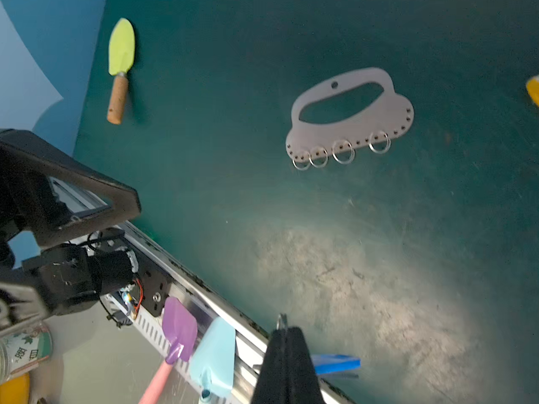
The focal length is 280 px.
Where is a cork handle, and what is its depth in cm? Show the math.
Pixel: (121, 81)
Opposite edges: (113, 123), (122, 72)
Size in the image = sqrt((122 - 113)^2 + (123 - 72)^2) = 52 px
True size ≈ 9.3 cm
Distance from the camera = focal length * true size / size in the image = 280 * 9.3 / 52 = 50.1 cm
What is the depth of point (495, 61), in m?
0.265
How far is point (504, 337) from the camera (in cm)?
25.6
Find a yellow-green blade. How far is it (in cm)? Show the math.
Pixel: (121, 43)
Opposite edges: (120, 71), (123, 18)
Size in the image = sqrt((123 - 120)^2 + (71 - 18)^2) = 53 px
True size ≈ 9.7 cm
Distance from the camera = focal length * true size / size in the image = 280 * 9.7 / 53 = 51.2 cm
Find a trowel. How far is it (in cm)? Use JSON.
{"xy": [214, 358], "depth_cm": 39.1}
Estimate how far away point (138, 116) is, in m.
0.515
